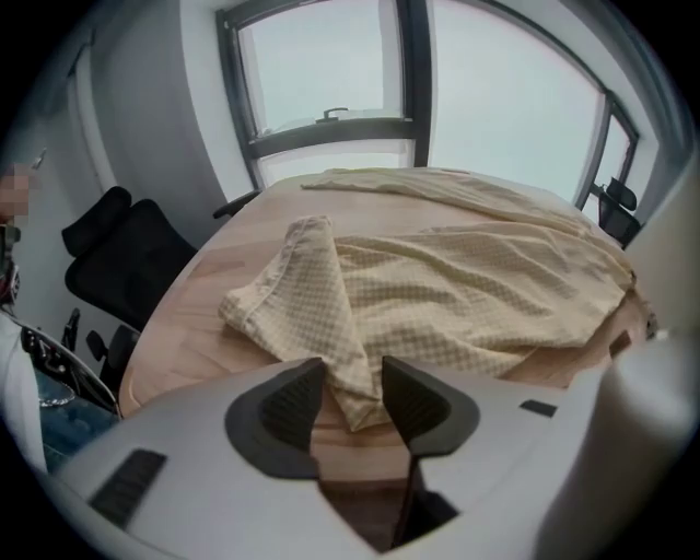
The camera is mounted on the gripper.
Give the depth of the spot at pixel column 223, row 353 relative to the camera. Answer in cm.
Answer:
12.4
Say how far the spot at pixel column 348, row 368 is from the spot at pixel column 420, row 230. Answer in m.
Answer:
0.200
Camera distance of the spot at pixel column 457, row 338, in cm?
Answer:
11.5
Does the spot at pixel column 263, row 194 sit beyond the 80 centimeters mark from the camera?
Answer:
no
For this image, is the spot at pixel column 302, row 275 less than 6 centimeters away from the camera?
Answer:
no
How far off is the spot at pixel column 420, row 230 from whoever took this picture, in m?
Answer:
0.220
